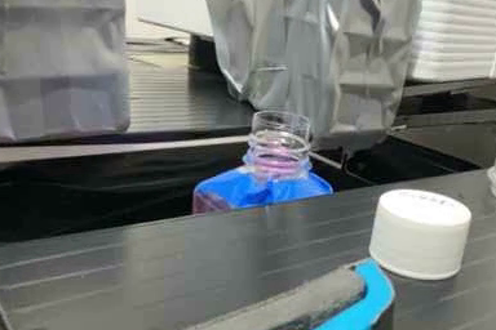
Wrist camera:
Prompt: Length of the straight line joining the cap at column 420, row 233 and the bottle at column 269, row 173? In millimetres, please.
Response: Approx. 113 millimetres

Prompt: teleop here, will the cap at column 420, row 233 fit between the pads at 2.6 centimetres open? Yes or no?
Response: No

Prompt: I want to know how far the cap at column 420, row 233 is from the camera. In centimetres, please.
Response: Approx. 22.3 centimetres

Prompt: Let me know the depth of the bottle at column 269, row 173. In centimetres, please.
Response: Approx. 30.9 centimetres

